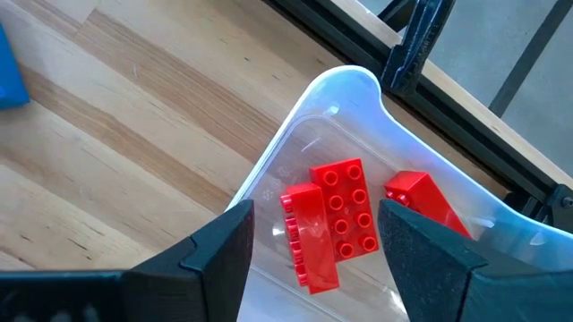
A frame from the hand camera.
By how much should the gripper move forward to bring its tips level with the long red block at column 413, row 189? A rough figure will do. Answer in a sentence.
Ignoring sideways offset, the long red block at column 413, row 189 is ahead of the fingertips along the tool axis by 7 centimeters.
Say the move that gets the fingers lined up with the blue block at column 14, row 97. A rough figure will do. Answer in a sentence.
The in-plane displacement between the gripper axis and the blue block at column 14, row 97 amounts to 17 centimeters left and 3 centimeters up.
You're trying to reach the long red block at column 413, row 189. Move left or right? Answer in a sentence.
To grasp the long red block at column 413, row 189, the jaws have to slide right.
